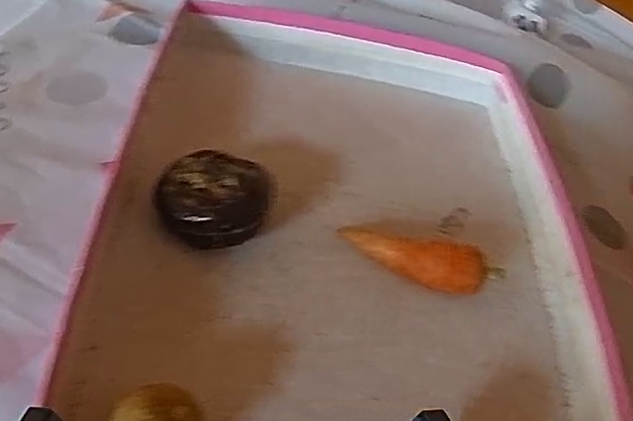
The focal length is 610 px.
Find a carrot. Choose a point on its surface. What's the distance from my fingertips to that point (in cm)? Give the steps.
Where the fingertips would meet: pixel (232, 414), depth: about 13.1 cm
Carrot: pixel (444, 265), depth: about 22.3 cm
Forward = object depth - fingertip depth = 22.3 - 13.1 = 9.2 cm
Right of the fingertips: about 8.1 cm
Down from the fingertips: about -3.1 cm
Distance = sqrt(forward^2 + right^2 + down^2) = sqrt(9.2^2 + 8.1^2 + (-3.1)^2) = 12.6 cm
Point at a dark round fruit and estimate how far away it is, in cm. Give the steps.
Position in the image: (214, 198)
Opposite edges: (158, 183), (263, 218)
Size in the image = sqrt((263 - 158)^2 + (218 - 183)^2) = 111 px
Actual size: about 4.2 cm
Depth = focal length * actual size / size in the image = 610 * 4.2 / 111 = 23.1 cm
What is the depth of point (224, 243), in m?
0.226
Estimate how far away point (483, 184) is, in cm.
28.3
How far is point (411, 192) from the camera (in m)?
0.271
